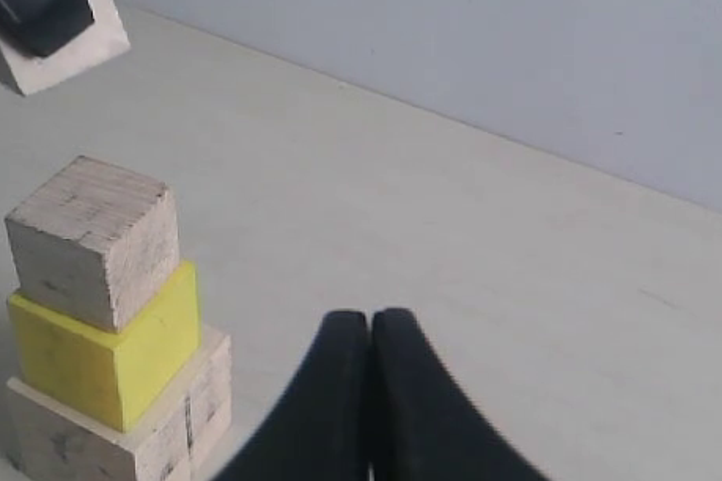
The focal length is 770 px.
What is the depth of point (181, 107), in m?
0.75
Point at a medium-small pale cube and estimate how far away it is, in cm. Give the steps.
Position in the image: (95, 238)
Edge pixels: (17, 208), (172, 272)
Span in the image = sqrt((172 - 17)^2 + (272 - 208)^2) = 168 px
Actual span: about 7.4 cm
Depth = focal length * actual span / span in the image = 770 * 7.4 / 168 = 33.9 cm
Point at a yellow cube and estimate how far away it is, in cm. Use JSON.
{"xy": [107, 374], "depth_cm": 34.2}
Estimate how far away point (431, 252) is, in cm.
60.4
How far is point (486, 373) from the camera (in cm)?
51.1
